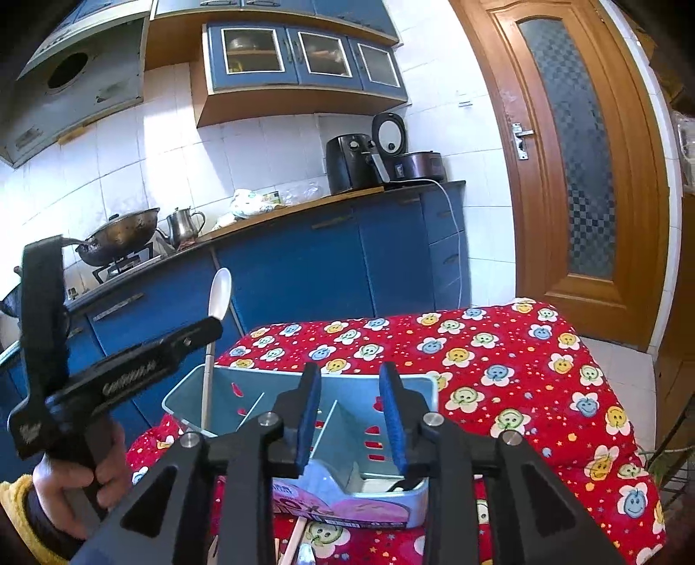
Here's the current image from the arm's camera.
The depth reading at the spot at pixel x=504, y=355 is 282 mm.
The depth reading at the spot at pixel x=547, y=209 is 914 mm.
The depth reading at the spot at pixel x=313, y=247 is 774 mm.
